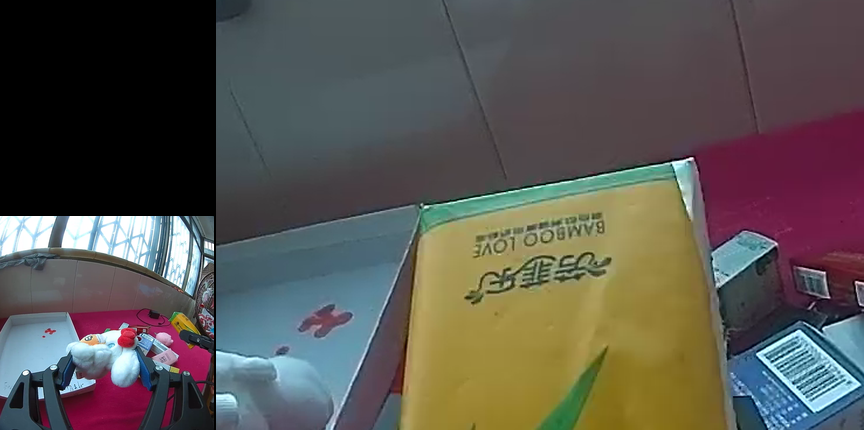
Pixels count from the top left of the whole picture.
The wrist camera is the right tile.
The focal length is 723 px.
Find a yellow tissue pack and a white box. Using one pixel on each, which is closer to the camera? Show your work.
Yellow tissue pack: at (566, 381), depth: about 9.9 cm
White box: at (252, 284), depth: about 53.9 cm
Comparison: 9.9 < 53.9
Closer to the camera: yellow tissue pack
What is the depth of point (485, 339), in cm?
10.6
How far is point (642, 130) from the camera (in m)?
0.539
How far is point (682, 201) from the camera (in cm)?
11.8
